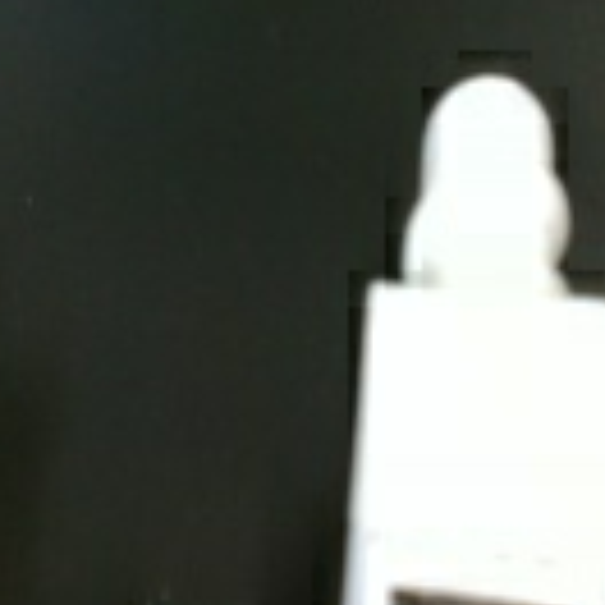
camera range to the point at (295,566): 0.112 m.
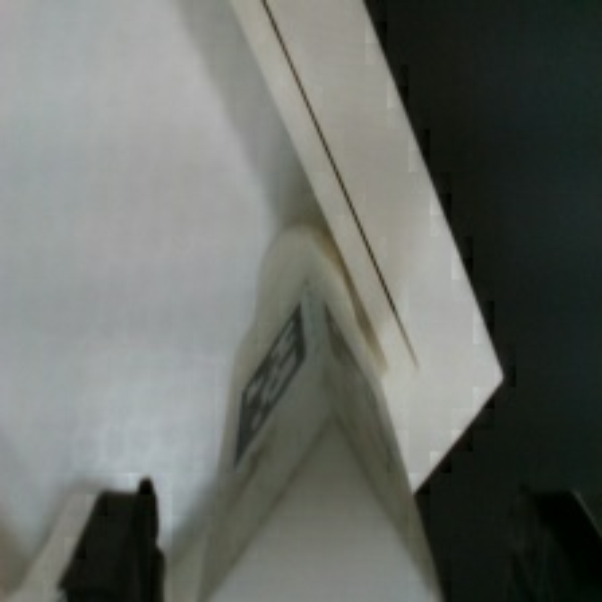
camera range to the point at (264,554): 0.068 m.
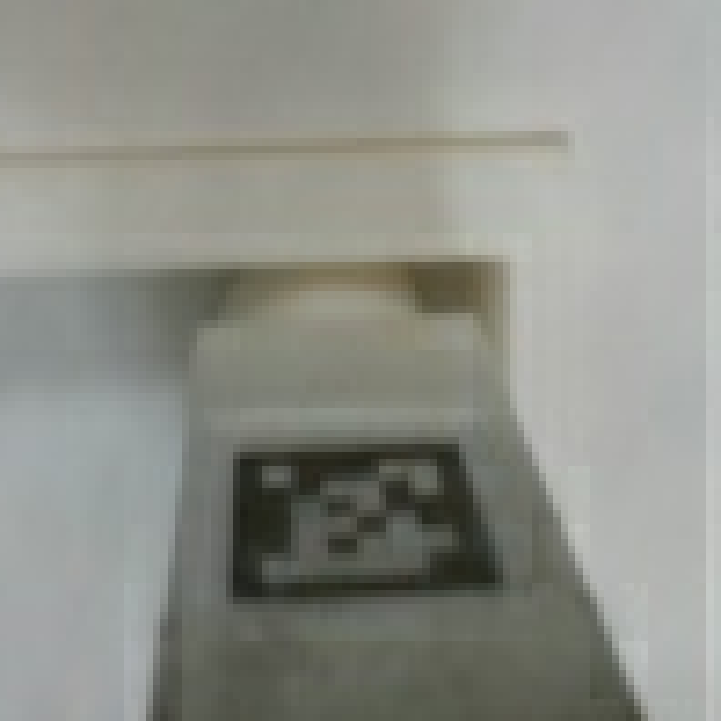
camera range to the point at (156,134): 0.121 m.
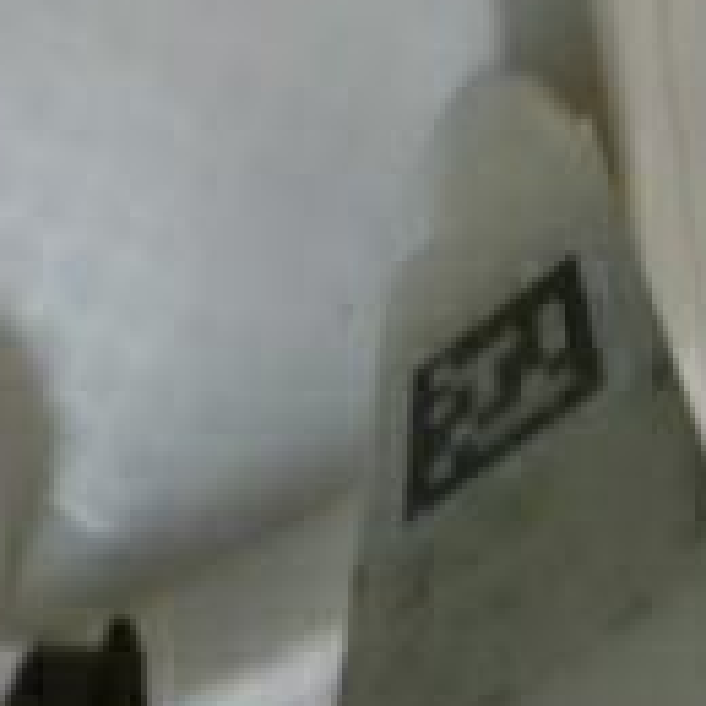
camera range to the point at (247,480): 0.167 m.
